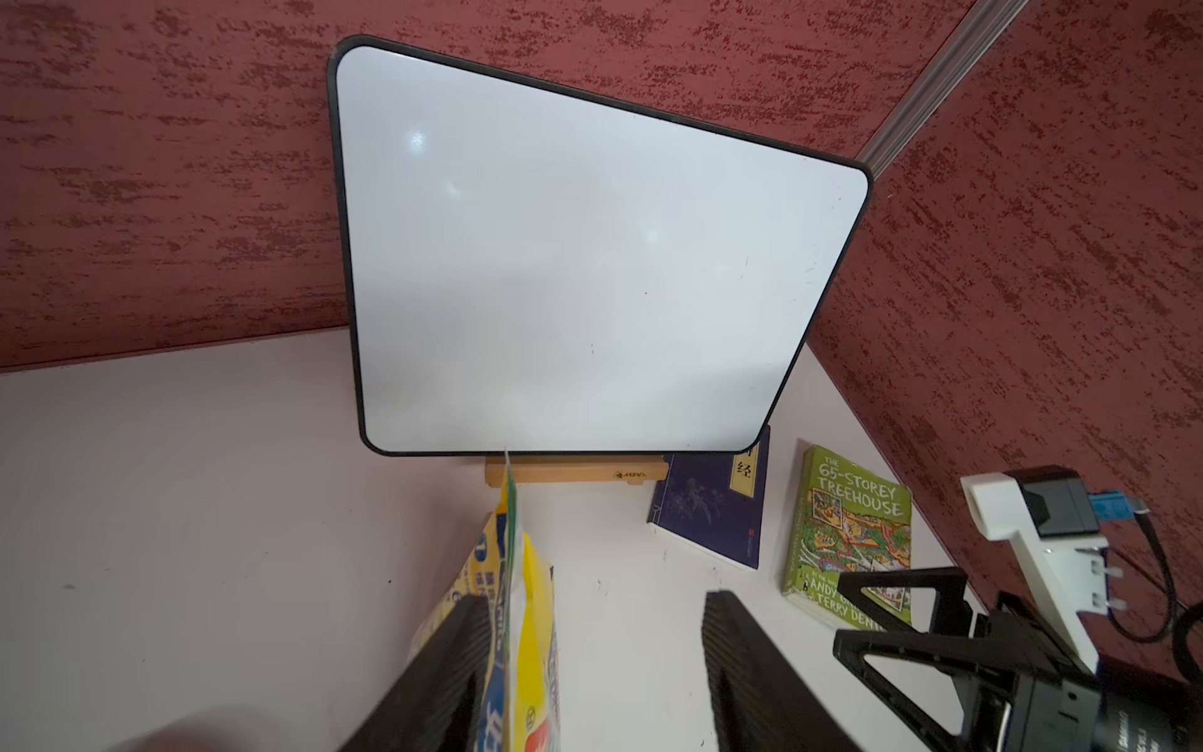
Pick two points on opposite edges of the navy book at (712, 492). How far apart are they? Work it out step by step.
Actual span: about 13.8 cm
Opposite edges: (655, 488), (764, 497)
Span in pixels = sqrt((764 - 655)^2 + (497 - 488)^2) = 109 px
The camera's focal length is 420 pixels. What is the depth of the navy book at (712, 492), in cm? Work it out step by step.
Depth = focal length * actual span / span in pixels = 420 * 13.8 / 109 = 53.2 cm
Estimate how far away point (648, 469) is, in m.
0.448
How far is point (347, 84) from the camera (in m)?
0.249
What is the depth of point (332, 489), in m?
0.408
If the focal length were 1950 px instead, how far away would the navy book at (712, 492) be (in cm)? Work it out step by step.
Depth = focal length * actual span / span in pixels = 1950 * 13.8 / 109 = 246.9 cm
